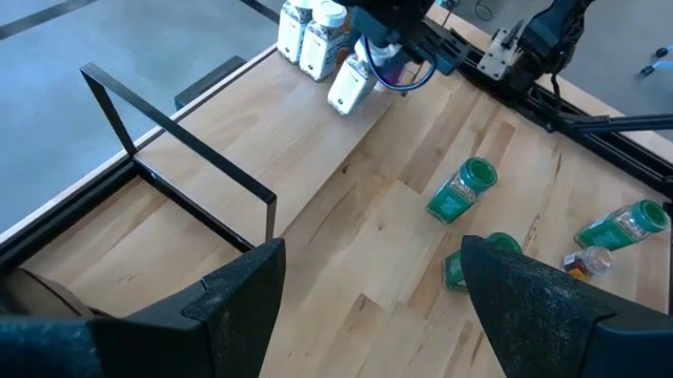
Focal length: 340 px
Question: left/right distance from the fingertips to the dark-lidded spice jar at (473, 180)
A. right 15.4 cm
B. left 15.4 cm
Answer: A. right 15.4 cm

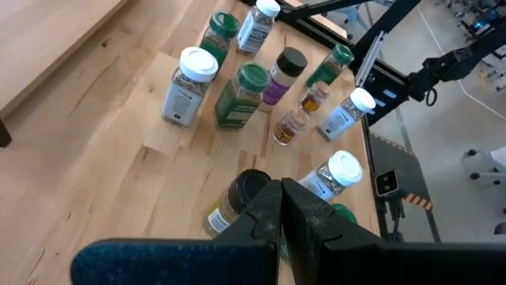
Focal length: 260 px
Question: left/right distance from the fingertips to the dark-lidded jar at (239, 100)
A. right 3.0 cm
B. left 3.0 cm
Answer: B. left 3.0 cm

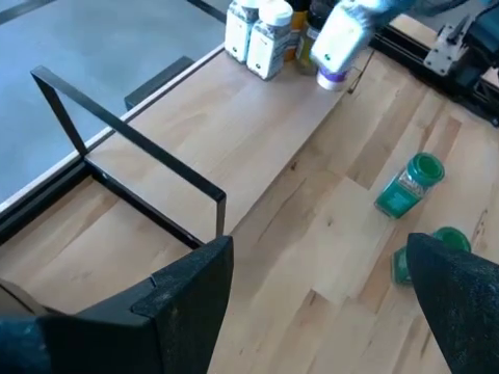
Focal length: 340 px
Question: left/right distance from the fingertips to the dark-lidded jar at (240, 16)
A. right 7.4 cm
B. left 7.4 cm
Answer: B. left 7.4 cm

